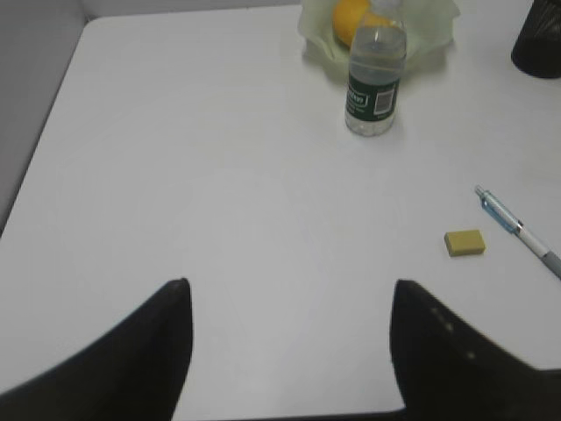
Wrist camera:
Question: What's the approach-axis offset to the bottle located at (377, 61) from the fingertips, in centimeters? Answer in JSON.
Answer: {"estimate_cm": 36.1}

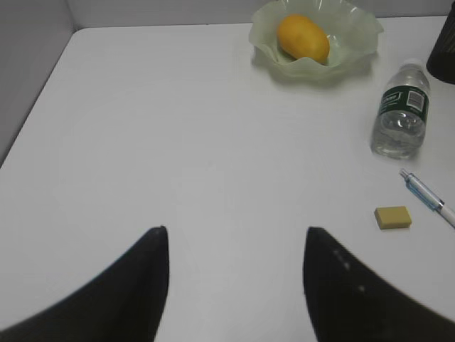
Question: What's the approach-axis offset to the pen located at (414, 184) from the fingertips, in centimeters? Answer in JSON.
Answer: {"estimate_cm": 27.6}

